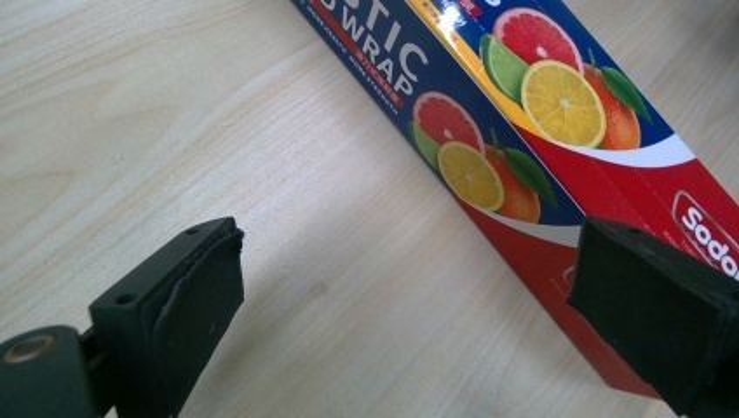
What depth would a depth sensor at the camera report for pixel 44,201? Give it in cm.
12.4 cm
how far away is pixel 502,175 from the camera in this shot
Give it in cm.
13.1 cm
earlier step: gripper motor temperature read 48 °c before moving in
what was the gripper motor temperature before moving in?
it was 48 °c.
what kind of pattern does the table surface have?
light wood grain
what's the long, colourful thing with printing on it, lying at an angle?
a box of cling wrap
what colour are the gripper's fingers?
black
